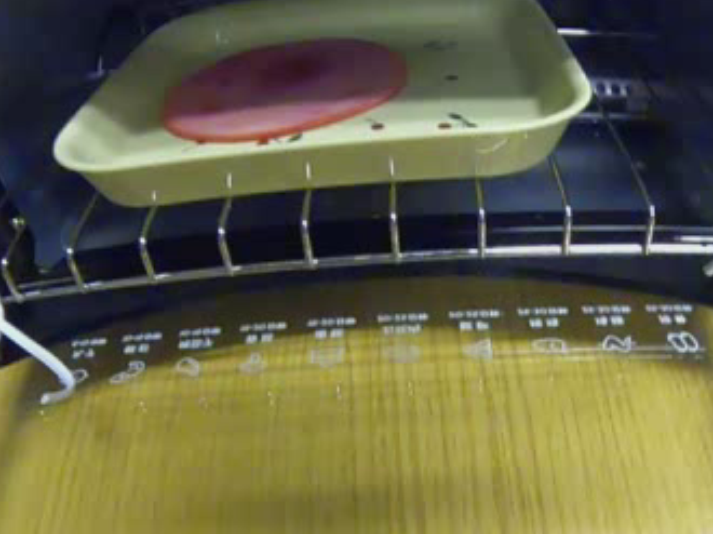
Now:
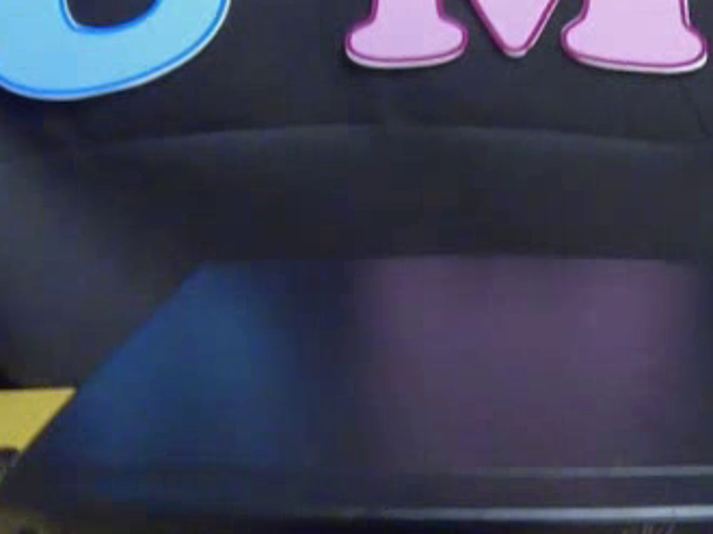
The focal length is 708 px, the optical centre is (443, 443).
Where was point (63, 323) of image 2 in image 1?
out of view
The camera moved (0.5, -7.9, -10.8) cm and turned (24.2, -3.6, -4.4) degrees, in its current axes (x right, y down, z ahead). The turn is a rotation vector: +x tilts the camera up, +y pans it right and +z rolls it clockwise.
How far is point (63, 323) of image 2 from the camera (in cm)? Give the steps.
In image 1: out of view, so can't triangulate
Depth ≈ 73.3 cm
